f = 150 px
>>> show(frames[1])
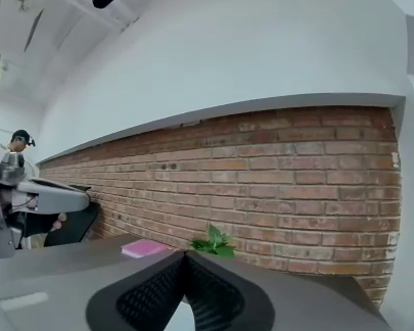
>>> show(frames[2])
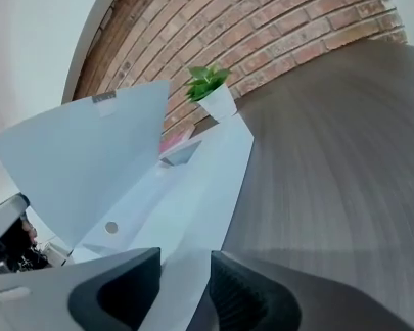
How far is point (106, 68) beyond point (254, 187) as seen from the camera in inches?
17.7 in.
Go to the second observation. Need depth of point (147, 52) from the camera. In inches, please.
22.0 in.
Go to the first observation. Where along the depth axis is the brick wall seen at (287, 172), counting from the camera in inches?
23.3 in.
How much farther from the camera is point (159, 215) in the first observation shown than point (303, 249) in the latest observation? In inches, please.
27.6 in.
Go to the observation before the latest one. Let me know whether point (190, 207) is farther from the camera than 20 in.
Yes.
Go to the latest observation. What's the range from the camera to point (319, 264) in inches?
3.4 in.
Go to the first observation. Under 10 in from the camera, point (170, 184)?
No.
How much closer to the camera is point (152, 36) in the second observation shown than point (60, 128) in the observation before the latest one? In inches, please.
44.2 in.
